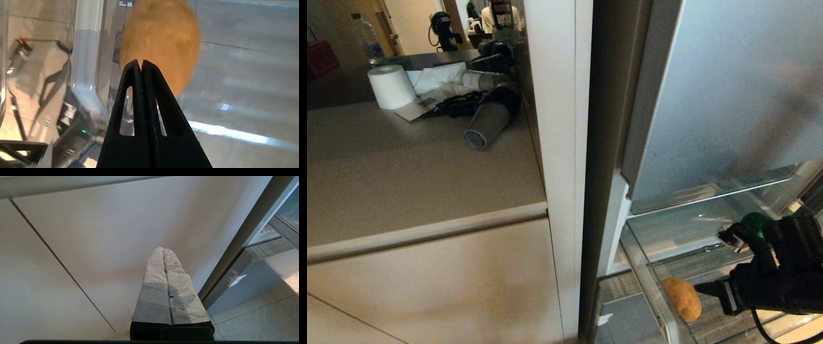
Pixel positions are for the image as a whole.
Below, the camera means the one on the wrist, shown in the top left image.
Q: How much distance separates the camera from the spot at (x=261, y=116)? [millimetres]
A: 240 mm
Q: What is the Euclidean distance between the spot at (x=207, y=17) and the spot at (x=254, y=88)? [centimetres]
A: 9 cm
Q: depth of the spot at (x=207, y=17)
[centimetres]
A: 24 cm
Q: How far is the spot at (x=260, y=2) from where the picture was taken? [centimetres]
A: 22 cm
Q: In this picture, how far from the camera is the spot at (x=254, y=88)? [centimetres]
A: 24 cm
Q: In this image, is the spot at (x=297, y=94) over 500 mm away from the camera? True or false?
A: false
